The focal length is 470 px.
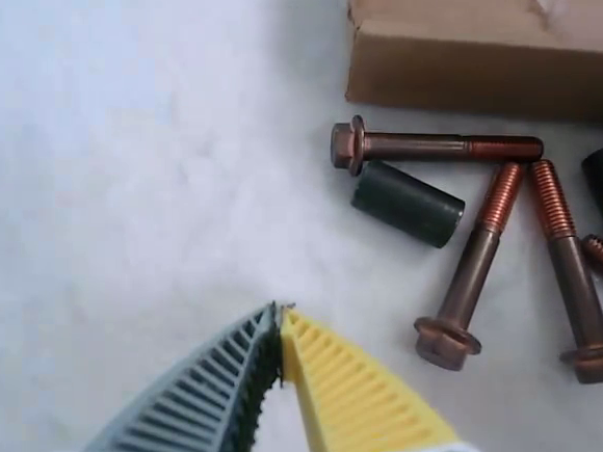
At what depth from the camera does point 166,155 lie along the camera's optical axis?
0.18 m

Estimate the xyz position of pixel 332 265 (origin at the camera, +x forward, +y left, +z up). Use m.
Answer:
(0.163, -0.011, -0.014)

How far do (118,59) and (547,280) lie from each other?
183 millimetres

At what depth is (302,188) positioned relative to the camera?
0.17m

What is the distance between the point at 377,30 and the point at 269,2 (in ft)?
0.22

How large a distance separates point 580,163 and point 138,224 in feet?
0.54

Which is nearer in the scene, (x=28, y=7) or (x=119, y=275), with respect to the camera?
(x=119, y=275)

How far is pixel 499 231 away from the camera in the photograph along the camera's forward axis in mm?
157

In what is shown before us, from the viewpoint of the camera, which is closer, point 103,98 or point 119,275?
point 119,275

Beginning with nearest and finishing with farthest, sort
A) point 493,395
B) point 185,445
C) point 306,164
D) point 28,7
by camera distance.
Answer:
point 185,445, point 493,395, point 306,164, point 28,7

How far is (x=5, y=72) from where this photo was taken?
0.19 metres

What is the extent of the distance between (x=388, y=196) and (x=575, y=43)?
74 millimetres

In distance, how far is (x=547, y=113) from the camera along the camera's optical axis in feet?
0.58

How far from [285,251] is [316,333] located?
0.154 feet

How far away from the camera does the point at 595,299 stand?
14.9 centimetres

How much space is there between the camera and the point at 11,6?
20.1 centimetres

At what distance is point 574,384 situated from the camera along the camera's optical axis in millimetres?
151

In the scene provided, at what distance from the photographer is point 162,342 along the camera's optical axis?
15.5cm

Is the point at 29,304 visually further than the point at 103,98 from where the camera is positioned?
No

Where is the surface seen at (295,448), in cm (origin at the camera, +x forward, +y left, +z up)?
(14.4, 0.2, -6.8)

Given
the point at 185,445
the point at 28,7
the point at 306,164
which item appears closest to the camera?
the point at 185,445

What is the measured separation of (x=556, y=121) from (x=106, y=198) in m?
0.17

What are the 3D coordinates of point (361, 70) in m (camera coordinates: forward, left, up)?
(0.172, -0.022, 0.057)
